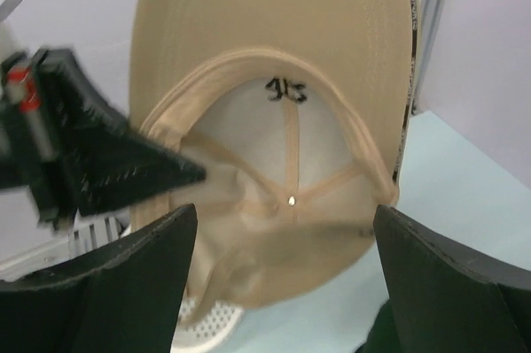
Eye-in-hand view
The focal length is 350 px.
From the end effector fingertips to the tan hat near x=284, y=45 it is 11.4 centimetres.
